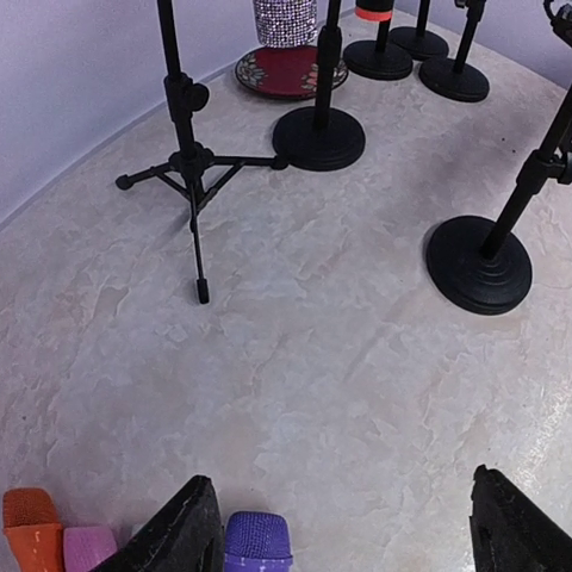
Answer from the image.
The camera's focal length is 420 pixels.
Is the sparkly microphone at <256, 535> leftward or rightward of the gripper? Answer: Left.
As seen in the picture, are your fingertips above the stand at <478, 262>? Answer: No.
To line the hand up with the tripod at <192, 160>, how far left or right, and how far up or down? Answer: 12.9 centimeters to the left and 3.6 centimeters up.
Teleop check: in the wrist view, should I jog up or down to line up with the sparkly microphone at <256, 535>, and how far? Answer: 15.5 centimeters down.
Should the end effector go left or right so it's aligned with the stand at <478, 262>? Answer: Right.
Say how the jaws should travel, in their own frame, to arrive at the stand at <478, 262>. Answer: 13.3 centimeters to the right, 6.4 centimeters down and 29.9 centimeters forward.
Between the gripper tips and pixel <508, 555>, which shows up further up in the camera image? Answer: The gripper tips.
